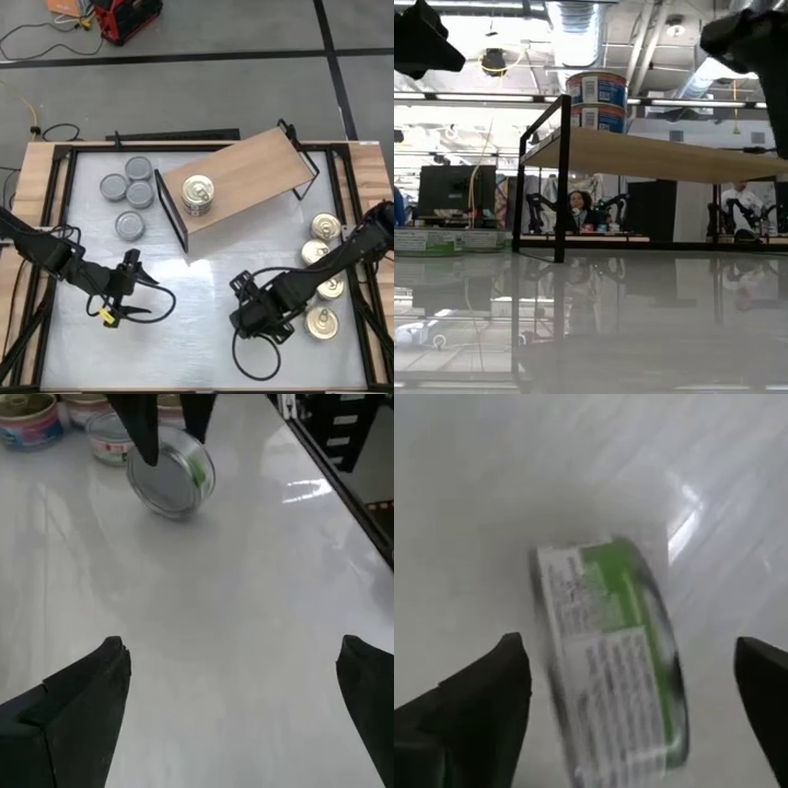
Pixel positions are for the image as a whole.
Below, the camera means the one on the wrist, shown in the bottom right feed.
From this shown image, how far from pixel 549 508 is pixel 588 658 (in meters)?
0.090

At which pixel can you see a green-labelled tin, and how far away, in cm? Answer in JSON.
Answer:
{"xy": [611, 653], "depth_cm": 10.2}

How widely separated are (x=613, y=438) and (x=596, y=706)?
0.117 metres

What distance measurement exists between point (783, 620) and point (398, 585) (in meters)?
0.181

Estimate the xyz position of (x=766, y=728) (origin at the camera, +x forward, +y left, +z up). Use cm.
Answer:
(9.0, -4.0, -3.1)

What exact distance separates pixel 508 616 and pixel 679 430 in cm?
11.1

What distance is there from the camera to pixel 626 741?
0.102 metres

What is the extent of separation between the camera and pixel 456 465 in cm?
16.4

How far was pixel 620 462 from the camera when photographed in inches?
6.75

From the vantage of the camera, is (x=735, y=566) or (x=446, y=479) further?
(x=735, y=566)

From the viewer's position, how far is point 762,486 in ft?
0.592

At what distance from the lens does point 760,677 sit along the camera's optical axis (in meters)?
0.092

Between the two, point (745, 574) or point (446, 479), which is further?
point (745, 574)

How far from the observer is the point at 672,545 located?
182 mm

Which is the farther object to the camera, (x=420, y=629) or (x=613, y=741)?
(x=420, y=629)

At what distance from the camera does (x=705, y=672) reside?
19.8 centimetres

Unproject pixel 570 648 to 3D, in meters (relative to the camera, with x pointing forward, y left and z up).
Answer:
(0.100, 0.005, -0.014)

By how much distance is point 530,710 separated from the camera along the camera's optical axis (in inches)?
7.53
